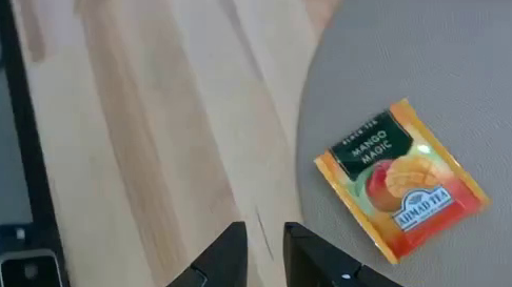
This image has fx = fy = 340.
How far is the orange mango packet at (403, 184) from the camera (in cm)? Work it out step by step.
Physical size ≈ 7.4 cm
Opposite edges: (361, 125), (437, 231)
Size in the image = √((437 − 361)² + (231 − 125)²) = 130 px
Depth = focal length × physical size ÷ size in the image = 340 × 7.4 ÷ 130 = 19.4 cm
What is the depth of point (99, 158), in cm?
25.9
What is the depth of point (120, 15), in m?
0.272
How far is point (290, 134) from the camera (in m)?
0.223
